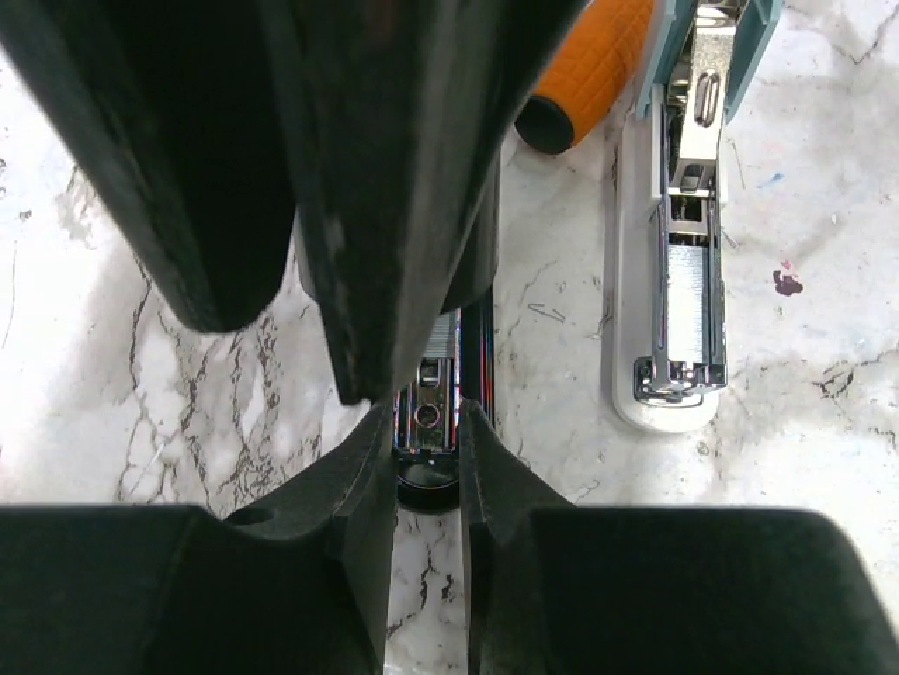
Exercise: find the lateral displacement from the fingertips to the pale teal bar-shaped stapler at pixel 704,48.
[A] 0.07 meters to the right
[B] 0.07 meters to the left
A
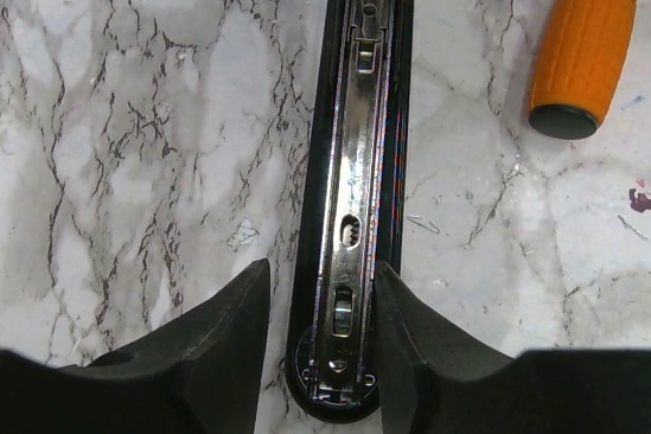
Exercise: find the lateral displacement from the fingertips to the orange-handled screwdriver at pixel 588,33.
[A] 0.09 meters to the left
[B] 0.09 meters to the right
B
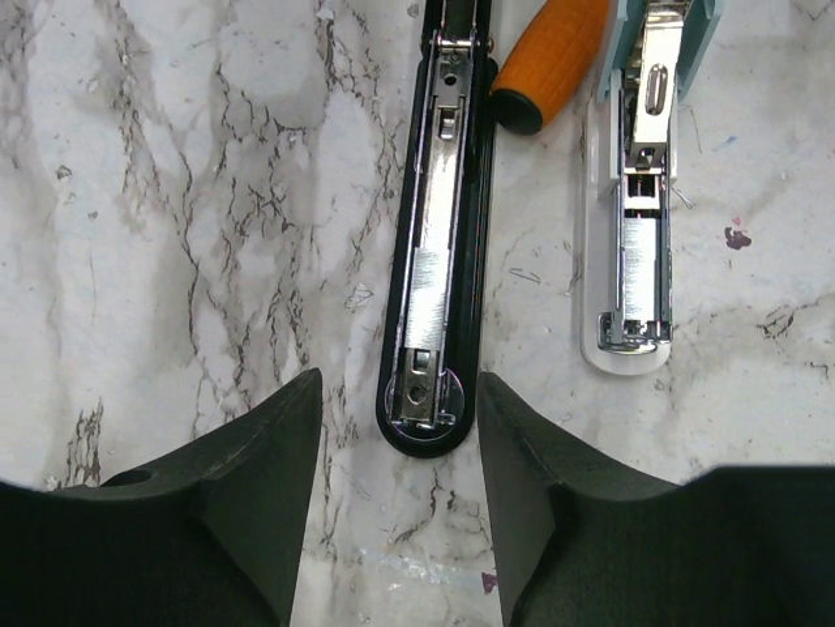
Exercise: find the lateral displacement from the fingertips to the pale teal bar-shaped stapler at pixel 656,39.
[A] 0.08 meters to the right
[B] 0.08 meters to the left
A
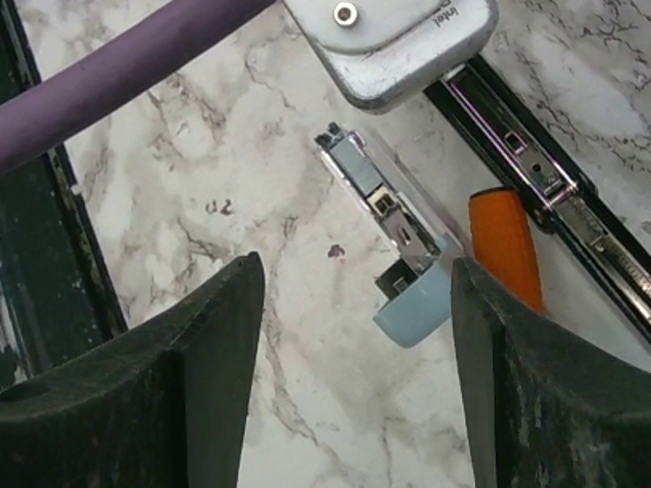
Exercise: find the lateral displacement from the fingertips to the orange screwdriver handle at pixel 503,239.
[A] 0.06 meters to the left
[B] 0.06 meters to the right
B
